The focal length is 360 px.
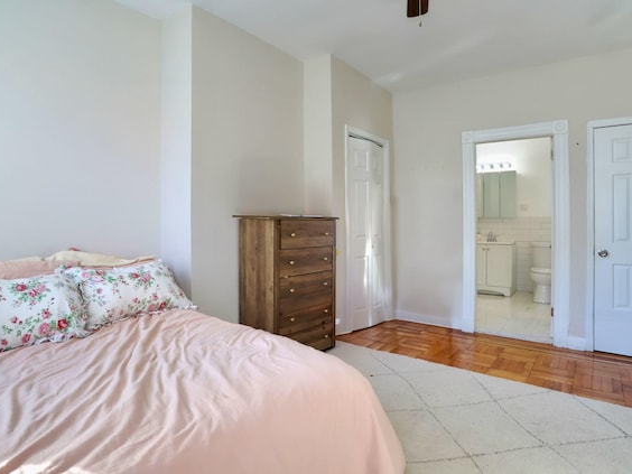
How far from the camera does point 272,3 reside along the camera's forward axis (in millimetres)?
2616

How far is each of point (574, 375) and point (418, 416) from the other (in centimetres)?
143

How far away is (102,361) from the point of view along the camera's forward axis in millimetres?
1440

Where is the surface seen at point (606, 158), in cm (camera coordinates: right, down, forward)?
(256, -69, 312)

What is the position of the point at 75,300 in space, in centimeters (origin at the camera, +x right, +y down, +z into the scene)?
(-119, 32, 185)

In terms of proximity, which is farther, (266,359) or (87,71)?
(87,71)

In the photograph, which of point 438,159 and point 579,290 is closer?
point 579,290

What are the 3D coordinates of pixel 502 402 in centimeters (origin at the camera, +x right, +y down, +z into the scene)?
(117, 104, 224)

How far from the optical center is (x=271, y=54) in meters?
3.25

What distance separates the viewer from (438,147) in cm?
402

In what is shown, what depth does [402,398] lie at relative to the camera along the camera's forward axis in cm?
231

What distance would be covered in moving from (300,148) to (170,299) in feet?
6.50

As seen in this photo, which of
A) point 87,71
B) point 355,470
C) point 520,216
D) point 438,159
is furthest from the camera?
point 520,216

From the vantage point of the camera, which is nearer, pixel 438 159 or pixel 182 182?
pixel 182 182

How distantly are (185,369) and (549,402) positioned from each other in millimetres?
2204

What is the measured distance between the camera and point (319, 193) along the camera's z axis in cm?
350

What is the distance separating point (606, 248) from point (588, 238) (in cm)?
16

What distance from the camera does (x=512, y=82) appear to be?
3.58m

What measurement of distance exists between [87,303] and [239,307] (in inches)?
46.7

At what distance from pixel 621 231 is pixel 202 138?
3.56 metres

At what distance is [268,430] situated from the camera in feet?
3.27

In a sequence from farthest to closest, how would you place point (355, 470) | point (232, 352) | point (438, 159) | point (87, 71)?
1. point (438, 159)
2. point (87, 71)
3. point (232, 352)
4. point (355, 470)

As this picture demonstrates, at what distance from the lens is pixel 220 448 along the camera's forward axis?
2.93ft
